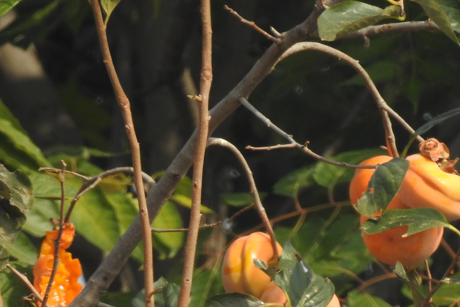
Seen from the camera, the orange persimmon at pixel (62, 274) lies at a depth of 111 centimeters.
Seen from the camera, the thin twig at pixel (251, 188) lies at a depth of 102 centimeters.
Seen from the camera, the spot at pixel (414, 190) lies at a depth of 104 centimeters.
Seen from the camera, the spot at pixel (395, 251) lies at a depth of 107 centimeters.
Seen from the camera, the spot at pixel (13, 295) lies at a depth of 135 centimeters.
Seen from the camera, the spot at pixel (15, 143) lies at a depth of 142 centimeters.
